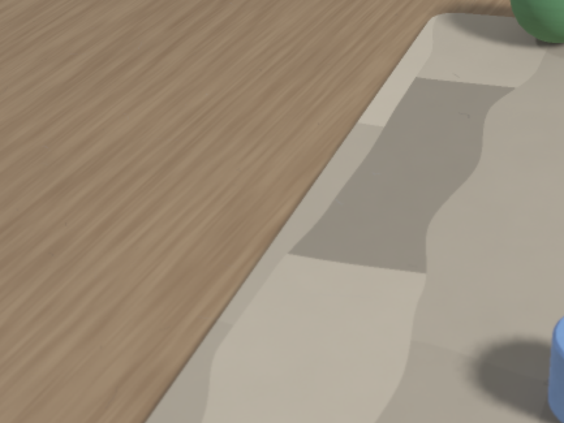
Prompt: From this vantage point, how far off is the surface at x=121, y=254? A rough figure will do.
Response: 452 mm.

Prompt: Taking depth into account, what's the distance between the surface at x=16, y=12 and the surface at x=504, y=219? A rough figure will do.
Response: 319 mm.

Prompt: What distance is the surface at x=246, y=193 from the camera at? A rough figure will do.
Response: 485 mm.

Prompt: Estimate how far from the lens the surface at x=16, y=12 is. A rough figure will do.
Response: 662 mm.

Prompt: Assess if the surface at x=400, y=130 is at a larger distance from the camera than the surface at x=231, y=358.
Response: Yes.

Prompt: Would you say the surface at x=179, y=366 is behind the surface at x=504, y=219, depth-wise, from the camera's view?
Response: No.

